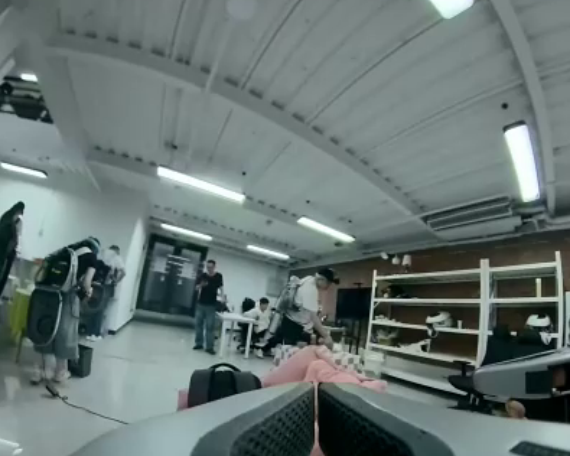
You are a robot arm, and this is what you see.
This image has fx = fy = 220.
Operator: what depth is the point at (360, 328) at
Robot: The point at (360, 328) sits about 4.14 metres away.
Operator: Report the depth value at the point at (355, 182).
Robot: The depth is 3.05 metres.
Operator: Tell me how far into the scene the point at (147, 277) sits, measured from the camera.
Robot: 5.42 metres, roughly.
